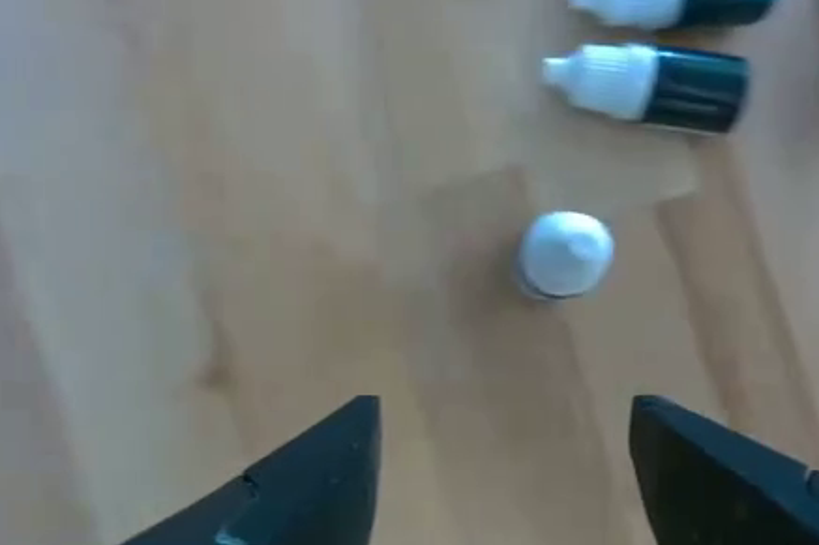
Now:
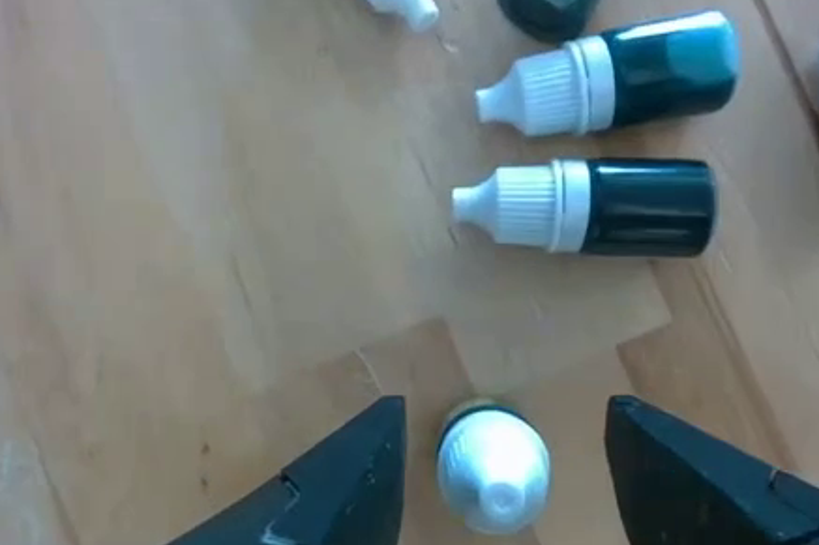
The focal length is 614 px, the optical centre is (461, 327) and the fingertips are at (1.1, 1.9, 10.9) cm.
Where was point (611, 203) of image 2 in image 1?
[667, 81]
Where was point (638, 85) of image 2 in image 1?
out of view
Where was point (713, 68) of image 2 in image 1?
out of view
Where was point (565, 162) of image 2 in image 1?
[635, 45]
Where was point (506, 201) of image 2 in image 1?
[588, 69]
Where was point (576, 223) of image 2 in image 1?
[637, 96]
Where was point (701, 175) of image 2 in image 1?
[739, 67]
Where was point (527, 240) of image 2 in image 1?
[596, 106]
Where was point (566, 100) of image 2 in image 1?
out of view
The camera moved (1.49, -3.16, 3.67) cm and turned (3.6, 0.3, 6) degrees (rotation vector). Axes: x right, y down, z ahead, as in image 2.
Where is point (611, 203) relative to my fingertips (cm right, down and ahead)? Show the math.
Same point in image 1: (667, 81)
Lens distortion: small
Without the rotation = (667, 81) rotated by (-3.6, -0.3, -6) degrees = (634, 106)
Shift in y = 106 - 203 = -97 px
Pixels from centre = 106 - 327 = -221 px
Depth = (focal length * move down - pixels from centre * move ahead) / shift = (614 * (-3.16) - (-221) * 3.67) / (-97) = (-1940.24 - (-811.07)) / (-97) = -1129.17 / (-97) = 11.6 cm
Right of the camera = (x - centre x) * depth / focal length = (611 - 461) * 11.6 / 614 = 2.8 cm
Down from the camera = (y - centre y) * depth / focal length = (203 - 327) * 11.6 / 614 = -2.3 cm
From the fingertips = (right, down, depth) - fingertips = (2.8, -2.3, 11.6) - (1.1, 1.9, 10.9) = (1.7, -4.2, 0.7) cm
Would the fingertips close on that exact spot? no
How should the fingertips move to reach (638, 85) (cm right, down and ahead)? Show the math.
Same point in image 1: out of view, so can't triangulate
Estimated depth ≈ 11.1 cm
Right of the camera = (x - centre x) * depth / focal length = (638 - 461) * 11.1 / 614 = 3.2 cm
Down from the camera = (y - centre y) * depth / focal length = (85 - 327) * 11.1 / 614 = -4.4 cm
From the fingertips = (right, down, depth) - fingertips = (3.2, -4.4, 11.1) - (1.1, 1.9, 10.9) = (2.1, -6.3, 0.2) cm
Would the fingertips close on that exact spot? no
